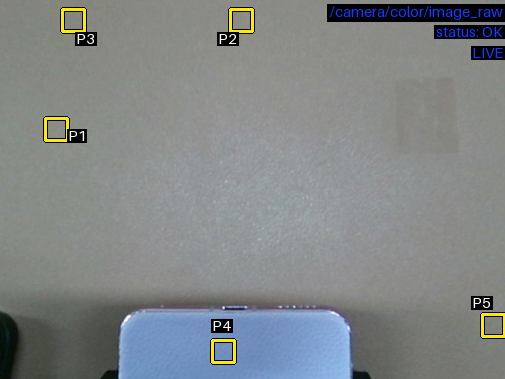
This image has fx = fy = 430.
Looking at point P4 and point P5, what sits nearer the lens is point P4.
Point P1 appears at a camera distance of 0.161 metres.
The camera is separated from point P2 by 0.169 metres.
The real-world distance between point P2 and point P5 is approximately 0.148 metres.
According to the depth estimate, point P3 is 0.168 metres from the camera.
